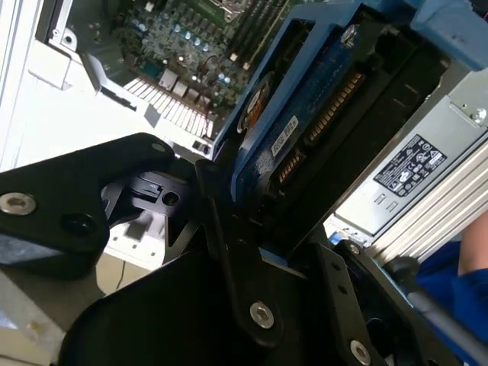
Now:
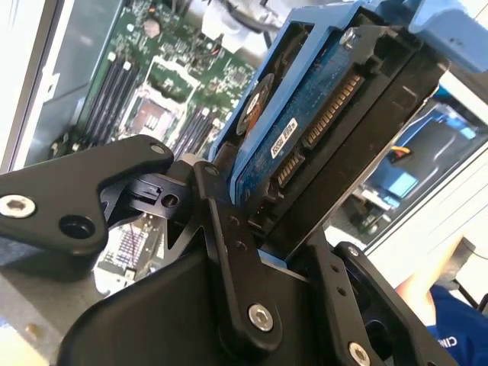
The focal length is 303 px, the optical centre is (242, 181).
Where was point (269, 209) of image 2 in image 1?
moved
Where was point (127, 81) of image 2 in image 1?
out of view
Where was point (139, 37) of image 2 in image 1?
out of view
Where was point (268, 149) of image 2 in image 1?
moved
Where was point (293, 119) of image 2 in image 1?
moved
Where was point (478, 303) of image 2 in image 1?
out of view
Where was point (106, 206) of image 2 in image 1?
on the gripper
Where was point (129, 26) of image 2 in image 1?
out of view
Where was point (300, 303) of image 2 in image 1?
on the gripper
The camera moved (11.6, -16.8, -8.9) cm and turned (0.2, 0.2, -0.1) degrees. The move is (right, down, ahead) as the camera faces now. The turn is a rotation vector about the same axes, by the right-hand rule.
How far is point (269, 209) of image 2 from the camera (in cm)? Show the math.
Same point in image 1: it moved, so can't triangulate
Depth ≈ 10.7 cm
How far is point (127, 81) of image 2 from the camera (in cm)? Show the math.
Same point in image 1: out of view, so can't triangulate
Depth ≈ 41.9 cm
